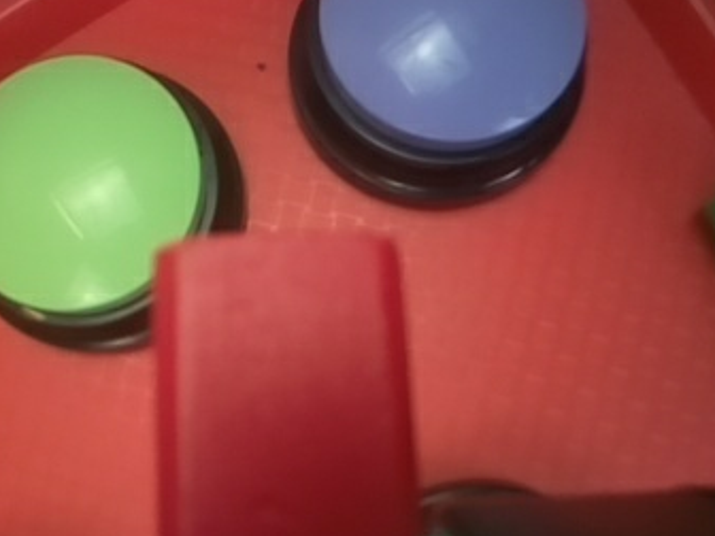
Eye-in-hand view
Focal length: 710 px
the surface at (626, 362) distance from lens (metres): 0.217
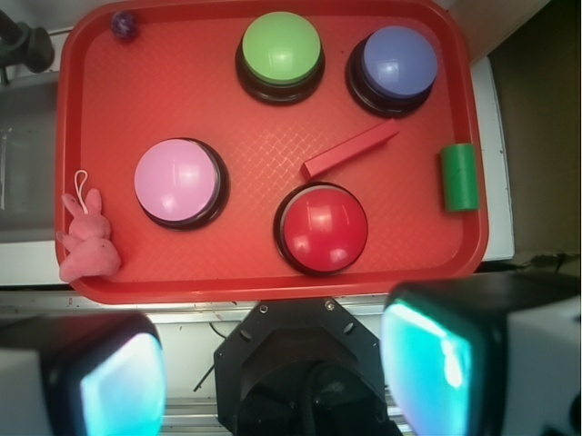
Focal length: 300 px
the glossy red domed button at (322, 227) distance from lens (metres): 0.254
